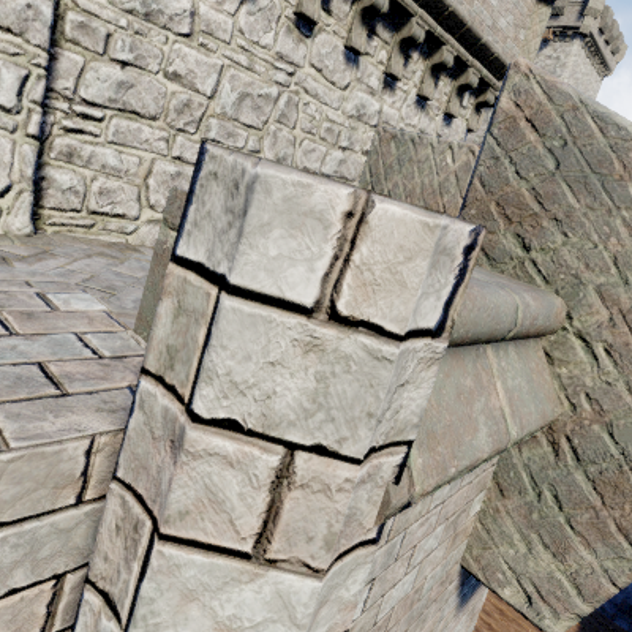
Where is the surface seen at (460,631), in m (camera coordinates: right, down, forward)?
(0.81, 1.74, 3.09)

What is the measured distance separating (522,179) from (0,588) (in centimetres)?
224

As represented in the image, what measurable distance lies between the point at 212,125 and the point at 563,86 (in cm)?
436

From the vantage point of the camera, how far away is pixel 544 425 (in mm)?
1997

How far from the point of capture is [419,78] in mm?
7943

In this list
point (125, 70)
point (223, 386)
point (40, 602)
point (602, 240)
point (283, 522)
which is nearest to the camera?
point (223, 386)

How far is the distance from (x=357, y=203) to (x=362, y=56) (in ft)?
22.9

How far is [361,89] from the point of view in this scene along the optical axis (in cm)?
708

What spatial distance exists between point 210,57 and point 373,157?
2.11m

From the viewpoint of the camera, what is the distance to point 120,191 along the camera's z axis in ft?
17.0

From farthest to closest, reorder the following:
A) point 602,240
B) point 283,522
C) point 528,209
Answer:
point 528,209, point 602,240, point 283,522

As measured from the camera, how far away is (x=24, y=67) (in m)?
3.89

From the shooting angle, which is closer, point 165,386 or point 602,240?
point 165,386

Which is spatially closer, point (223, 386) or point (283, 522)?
point (223, 386)

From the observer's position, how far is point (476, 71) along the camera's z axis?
27.7ft

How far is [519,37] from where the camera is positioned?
29.5 feet

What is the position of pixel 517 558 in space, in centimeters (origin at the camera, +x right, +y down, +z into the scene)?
(85, 100, 227)

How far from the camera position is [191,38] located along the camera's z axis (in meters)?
5.01

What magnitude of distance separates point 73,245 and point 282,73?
3277 millimetres

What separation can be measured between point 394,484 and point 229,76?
5.47m

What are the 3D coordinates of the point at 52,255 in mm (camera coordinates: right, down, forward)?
(-2210, -531, 4239)

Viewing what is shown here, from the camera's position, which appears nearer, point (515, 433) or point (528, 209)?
point (515, 433)

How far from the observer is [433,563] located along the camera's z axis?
208cm
